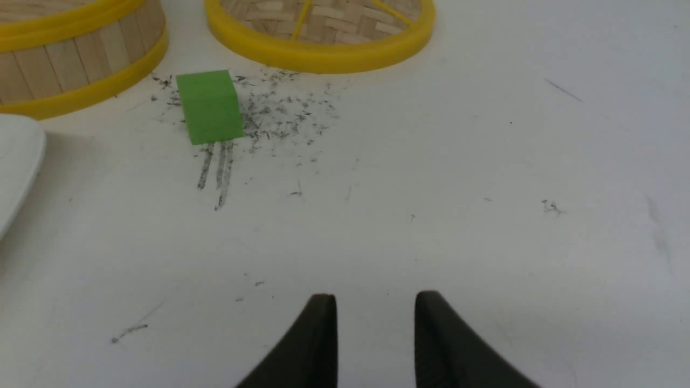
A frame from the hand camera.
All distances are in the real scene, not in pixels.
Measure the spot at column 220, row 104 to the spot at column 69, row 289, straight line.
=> Straight-line distance, the spot at column 220, row 104 to the spot at column 69, row 289: 143 millimetres.
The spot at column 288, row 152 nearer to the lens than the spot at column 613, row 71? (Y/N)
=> Y
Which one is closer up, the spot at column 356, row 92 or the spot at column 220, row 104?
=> Of the two, the spot at column 356, row 92 and the spot at column 220, row 104, the one nearest the camera is the spot at column 220, row 104.
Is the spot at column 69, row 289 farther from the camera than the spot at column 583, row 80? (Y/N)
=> N
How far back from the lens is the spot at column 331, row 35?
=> The distance between the lens and the spot at column 331, row 35 is 419 millimetres.
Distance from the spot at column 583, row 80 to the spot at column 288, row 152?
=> Measured point to point, the spot at column 288, row 152 and the spot at column 583, row 80 are 281 millimetres apart.
